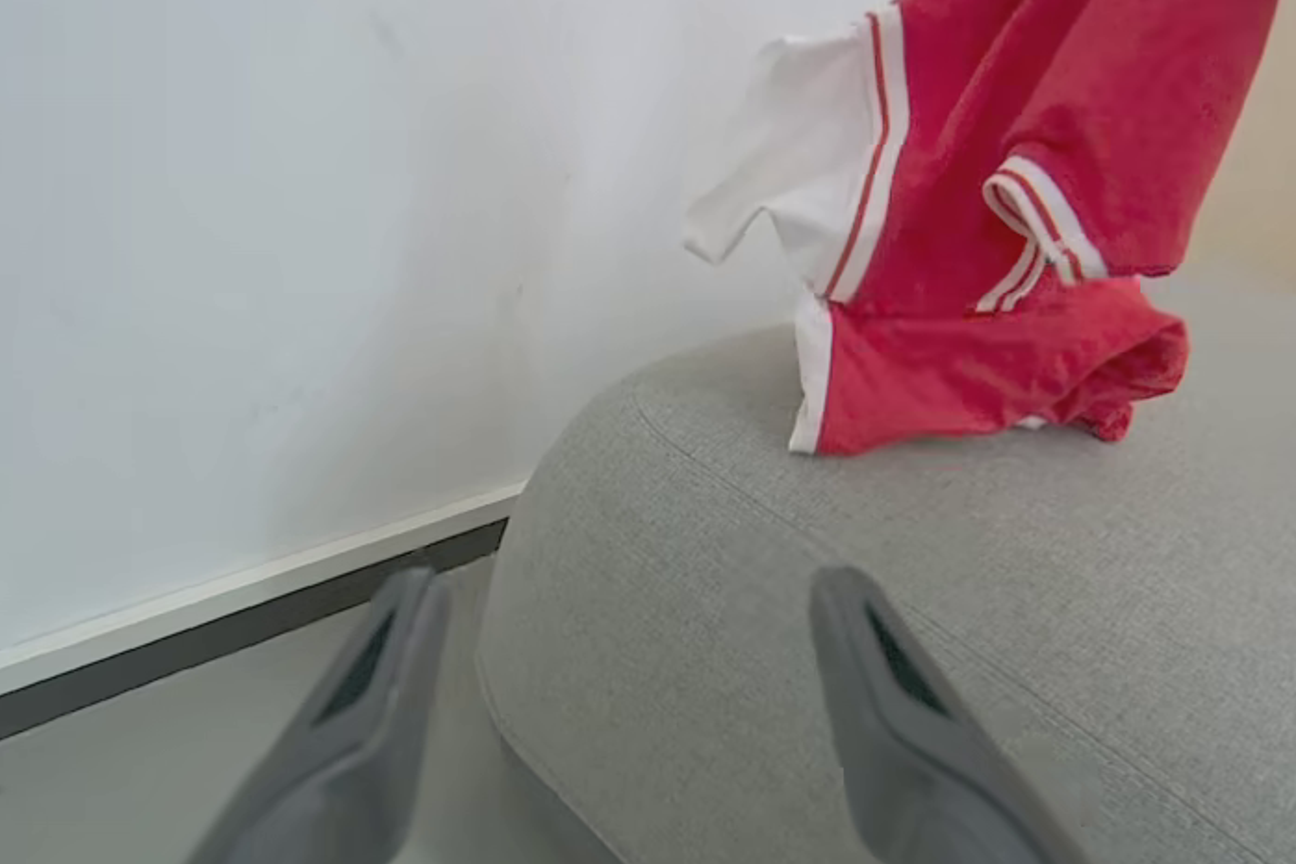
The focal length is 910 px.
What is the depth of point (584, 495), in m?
0.47
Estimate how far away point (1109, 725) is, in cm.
34.8
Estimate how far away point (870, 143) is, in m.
0.40
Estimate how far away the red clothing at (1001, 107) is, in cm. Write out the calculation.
Real span: about 17.1 cm
Edges: (805, 41), (1211, 179)
Apparent span = sqrt((1211 - 805)^2 + (179 - 41)^2) = 429 px
Distance = focal length * real span / apparent span = 910 * 17.1 / 429 = 36.3 cm
